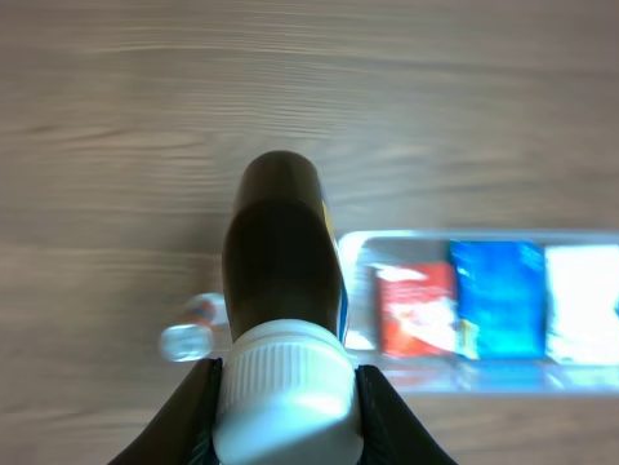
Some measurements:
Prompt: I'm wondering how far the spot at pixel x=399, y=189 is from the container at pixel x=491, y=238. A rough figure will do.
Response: 114 mm

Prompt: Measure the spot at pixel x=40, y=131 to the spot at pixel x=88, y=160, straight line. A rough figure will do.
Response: 56 mm

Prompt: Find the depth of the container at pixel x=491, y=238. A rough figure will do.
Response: 457 mm

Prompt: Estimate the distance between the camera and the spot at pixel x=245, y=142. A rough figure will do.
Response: 429 mm

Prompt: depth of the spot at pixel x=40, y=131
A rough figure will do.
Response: 405 mm

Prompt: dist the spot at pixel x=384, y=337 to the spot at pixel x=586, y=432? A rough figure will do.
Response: 261 mm

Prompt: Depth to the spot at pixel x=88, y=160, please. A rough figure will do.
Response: 410 mm

